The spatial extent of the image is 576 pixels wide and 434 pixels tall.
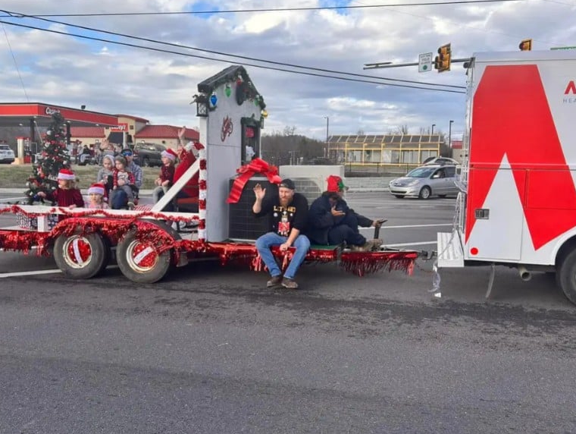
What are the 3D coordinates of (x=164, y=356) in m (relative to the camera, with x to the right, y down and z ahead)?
(-1.01, 1.14, 4.75)

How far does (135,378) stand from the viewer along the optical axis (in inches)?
169

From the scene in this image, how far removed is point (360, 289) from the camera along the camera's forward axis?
7.06 metres

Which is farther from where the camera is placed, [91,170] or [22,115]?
[22,115]

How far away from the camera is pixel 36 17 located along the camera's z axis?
20.4 meters

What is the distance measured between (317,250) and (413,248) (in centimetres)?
360

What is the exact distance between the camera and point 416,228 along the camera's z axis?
505 inches

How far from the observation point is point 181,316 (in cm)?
588

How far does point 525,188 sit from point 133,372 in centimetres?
425

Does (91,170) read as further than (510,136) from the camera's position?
Yes

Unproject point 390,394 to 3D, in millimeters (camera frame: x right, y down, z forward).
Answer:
(718, 1243, 4076)

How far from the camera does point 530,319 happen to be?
589 centimetres

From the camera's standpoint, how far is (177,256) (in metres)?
7.10

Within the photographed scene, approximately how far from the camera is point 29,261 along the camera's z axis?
849 cm

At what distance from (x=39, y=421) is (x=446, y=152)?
76187 millimetres

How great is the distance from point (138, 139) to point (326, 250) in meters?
57.0

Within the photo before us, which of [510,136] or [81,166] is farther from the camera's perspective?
[81,166]

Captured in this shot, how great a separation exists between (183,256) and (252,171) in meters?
1.36

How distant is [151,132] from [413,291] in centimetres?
5948

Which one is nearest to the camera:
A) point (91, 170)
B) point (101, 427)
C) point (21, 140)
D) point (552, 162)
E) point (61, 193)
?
point (101, 427)

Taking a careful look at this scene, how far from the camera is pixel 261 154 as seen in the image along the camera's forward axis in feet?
30.2

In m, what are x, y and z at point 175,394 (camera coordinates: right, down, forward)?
(-0.78, 1.23, 4.03)

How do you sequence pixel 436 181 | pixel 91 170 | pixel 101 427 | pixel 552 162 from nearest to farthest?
pixel 101 427
pixel 552 162
pixel 436 181
pixel 91 170
